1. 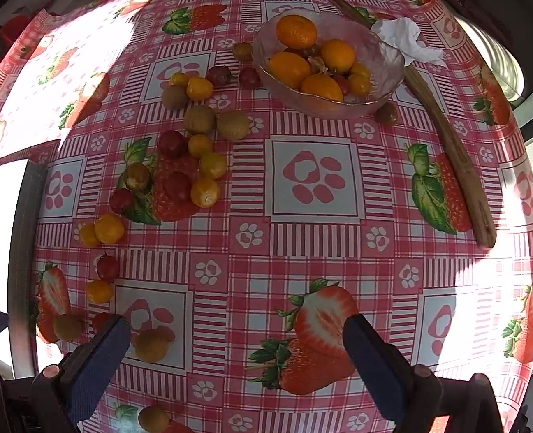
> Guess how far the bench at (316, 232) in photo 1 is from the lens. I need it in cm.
In camera coordinates, the bench at (316, 232) in photo 1 has a depth of 18.3 cm.
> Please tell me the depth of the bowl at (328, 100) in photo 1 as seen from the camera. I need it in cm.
The bowl at (328, 100) in photo 1 has a depth from the camera of 15.4 cm.
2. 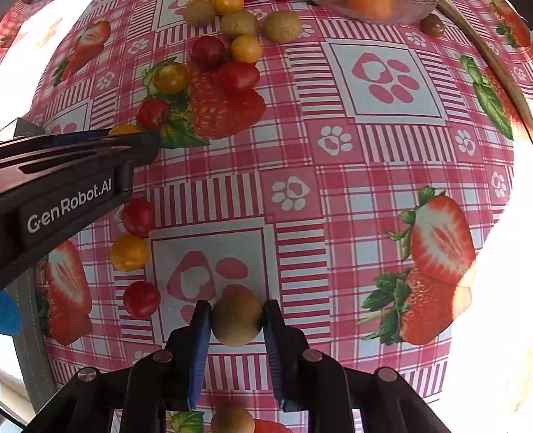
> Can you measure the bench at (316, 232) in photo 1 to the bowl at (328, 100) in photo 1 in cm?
A string stretched from the bench at (316, 232) in photo 1 to the bowl at (328, 100) in photo 1 would measure 9.4 cm.
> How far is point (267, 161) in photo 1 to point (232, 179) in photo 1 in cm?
Point (267, 161) in photo 1 and point (232, 179) in photo 1 are 3.0 cm apart.
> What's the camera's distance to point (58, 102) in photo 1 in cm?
Along the camera's viewing axis, point (58, 102) in photo 1 is 23.3 cm out.
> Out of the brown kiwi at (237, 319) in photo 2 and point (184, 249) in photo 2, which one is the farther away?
For the brown kiwi at (237, 319) in photo 2 versus point (184, 249) in photo 2, the deeper object is point (184, 249) in photo 2.
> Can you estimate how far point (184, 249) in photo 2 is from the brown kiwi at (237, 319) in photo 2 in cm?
The vector from the brown kiwi at (237, 319) in photo 2 to point (184, 249) in photo 2 has a length of 5.1 cm.
